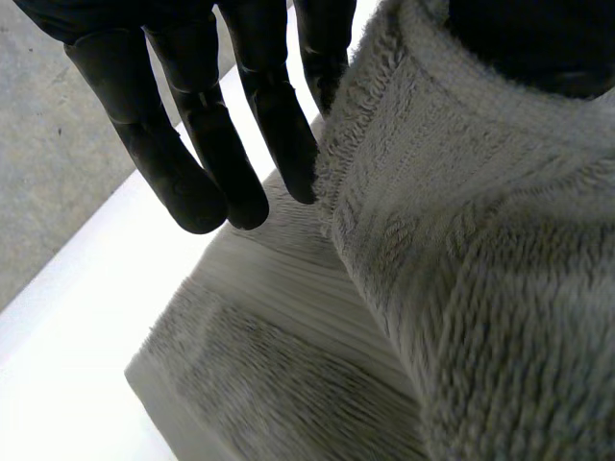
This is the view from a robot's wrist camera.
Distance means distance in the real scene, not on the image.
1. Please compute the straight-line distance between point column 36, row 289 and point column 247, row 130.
34 cm
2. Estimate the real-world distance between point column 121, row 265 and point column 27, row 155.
20 cm
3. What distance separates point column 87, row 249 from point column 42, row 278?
8 cm
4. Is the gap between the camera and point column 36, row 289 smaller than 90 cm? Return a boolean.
True
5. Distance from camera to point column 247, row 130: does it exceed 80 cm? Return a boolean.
False
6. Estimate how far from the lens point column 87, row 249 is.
48 cm
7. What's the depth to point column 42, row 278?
49 cm
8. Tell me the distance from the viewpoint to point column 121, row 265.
42 cm
